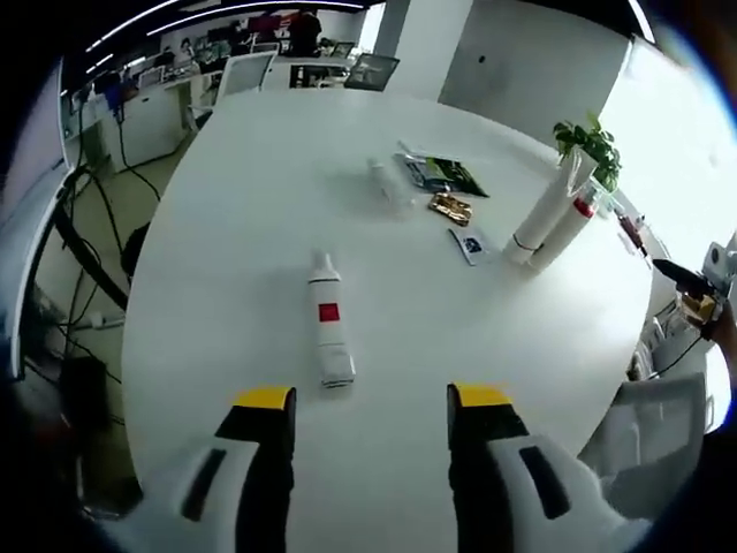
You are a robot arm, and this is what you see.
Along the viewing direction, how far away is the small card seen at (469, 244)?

about 29.9 cm

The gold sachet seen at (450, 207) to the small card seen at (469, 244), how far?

about 7.3 cm

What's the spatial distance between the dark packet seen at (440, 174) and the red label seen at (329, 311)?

about 34.0 cm

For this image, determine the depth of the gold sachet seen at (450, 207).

about 33.9 cm

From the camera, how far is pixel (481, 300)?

about 25.3 cm

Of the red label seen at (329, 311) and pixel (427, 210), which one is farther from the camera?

pixel (427, 210)

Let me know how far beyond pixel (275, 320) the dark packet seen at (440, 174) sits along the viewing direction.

about 20.2 cm

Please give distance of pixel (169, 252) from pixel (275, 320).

about 16.6 cm

